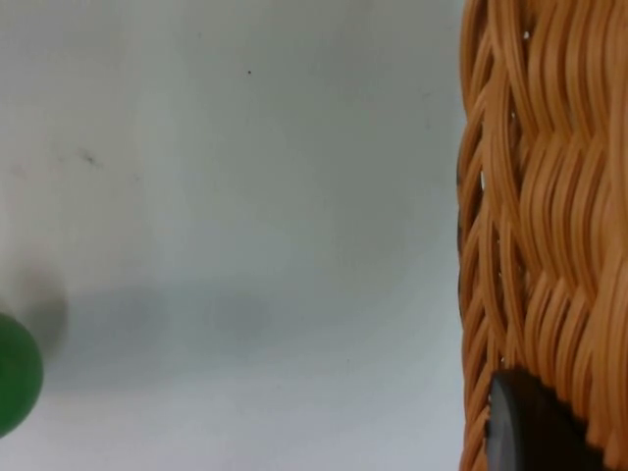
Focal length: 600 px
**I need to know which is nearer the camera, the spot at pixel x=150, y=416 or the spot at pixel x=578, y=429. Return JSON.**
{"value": "spot at pixel x=578, y=429"}

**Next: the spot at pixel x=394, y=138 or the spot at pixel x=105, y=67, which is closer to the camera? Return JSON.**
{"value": "spot at pixel x=105, y=67"}

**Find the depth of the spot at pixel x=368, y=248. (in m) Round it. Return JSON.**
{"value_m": 0.30}

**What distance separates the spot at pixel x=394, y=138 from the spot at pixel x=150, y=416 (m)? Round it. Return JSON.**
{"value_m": 0.17}

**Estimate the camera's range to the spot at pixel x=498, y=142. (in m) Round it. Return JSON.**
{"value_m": 0.11}

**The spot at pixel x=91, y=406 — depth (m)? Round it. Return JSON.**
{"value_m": 0.24}

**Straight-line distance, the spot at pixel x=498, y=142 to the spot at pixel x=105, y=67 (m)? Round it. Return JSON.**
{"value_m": 0.17}

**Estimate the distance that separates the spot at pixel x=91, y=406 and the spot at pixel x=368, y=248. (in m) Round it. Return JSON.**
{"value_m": 0.14}

